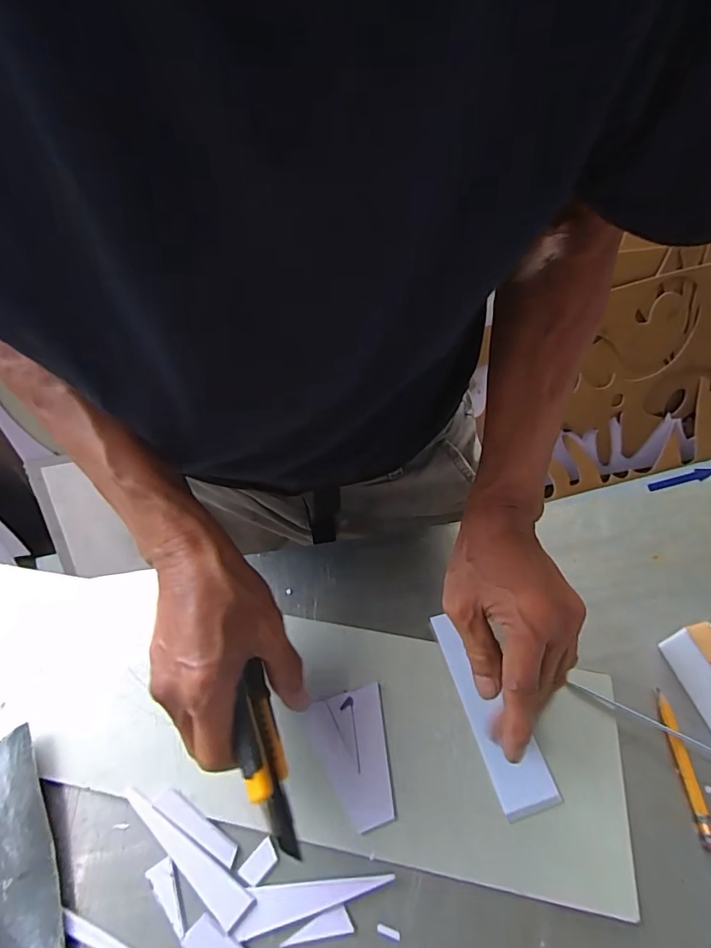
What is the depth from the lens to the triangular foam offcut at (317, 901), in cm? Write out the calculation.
Edges: (231, 935), (394, 877)
True size across the view ≈ 10.3 cm
Apparent size = √((394 - 231)² + (935 - 877)²) = 173 px
Focal length ≈ 470 px
Depth = focal length · true size / apparent size = 470 · 10.3 / 173 = 28.0 cm
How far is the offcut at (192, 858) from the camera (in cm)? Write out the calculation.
Edges: (134, 790), (237, 924)
True size across the view ≈ 10.8 cm
Apparent size = √((237 - 134)² + (924 - 790)²) = 169 px
Depth = focal length · true size / apparent size = 470 · 10.8 / 169 = 30.0 cm
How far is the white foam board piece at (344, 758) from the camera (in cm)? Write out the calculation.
Edges: (338, 695), (381, 827)
True size across the view ≈ 9.5 cm
Apparent size = √((381 - 338)² + (827 - 695)²) = 139 px
Depth = focal length · true size / apparent size = 470 · 9.5 / 139 = 32.1 cm
